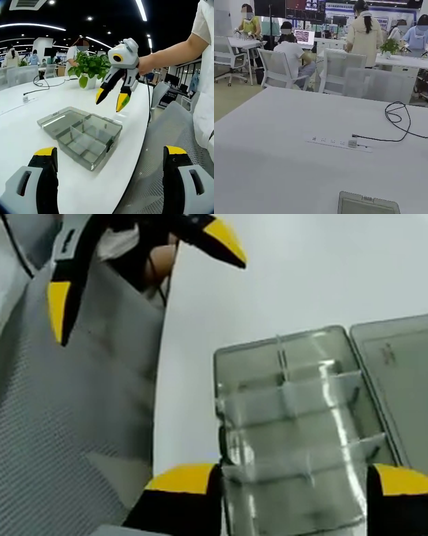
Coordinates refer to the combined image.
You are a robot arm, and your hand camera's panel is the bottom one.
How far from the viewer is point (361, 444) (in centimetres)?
17.3

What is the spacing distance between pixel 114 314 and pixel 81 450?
16.1 centimetres

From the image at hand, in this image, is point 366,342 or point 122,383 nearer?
point 366,342

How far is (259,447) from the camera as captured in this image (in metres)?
0.24

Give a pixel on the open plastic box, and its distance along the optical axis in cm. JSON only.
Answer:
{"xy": [301, 429], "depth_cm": 23.7}

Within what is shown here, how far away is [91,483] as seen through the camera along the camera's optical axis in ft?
0.76

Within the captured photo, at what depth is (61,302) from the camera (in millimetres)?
194

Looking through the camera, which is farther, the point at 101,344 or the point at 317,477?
the point at 101,344

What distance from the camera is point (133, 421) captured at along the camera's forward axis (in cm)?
30.3

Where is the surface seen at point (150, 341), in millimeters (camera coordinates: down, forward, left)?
(-41, 363, 83)

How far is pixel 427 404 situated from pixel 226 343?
0.703 feet

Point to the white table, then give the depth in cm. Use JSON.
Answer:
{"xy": [403, 236], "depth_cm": 33.8}

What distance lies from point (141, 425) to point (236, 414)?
11.9 centimetres

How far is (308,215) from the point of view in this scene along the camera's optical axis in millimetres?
436

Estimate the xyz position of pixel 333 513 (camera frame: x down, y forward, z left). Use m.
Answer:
(0.109, 0.190, -0.082)

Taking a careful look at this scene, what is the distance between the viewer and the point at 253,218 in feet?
1.56

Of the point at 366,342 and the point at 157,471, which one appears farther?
the point at 157,471

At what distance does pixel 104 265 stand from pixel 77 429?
0.19 metres

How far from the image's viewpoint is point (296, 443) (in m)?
0.23
